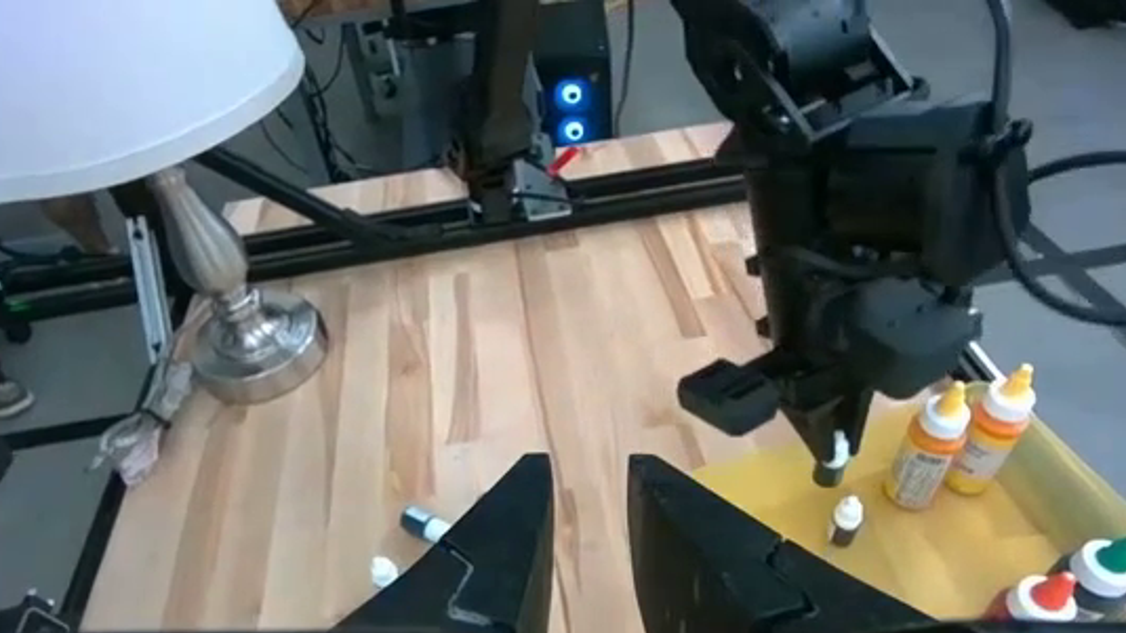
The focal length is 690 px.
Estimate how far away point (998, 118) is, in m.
0.27
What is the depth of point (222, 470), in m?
0.60
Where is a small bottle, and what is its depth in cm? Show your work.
Pixel: (935, 438)
Opposite edges: (908, 433), (953, 456)
Size in pixels = √((953 − 908)² + (456 − 433)²) = 51 px
Physical size ≈ 3.2 cm
Depth = focal length × physical size / size in pixels = 690 × 3.2 / 51 = 43.3 cm
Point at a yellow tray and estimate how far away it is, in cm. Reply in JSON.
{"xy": [941, 556], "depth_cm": 47.6}
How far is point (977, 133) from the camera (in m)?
0.27
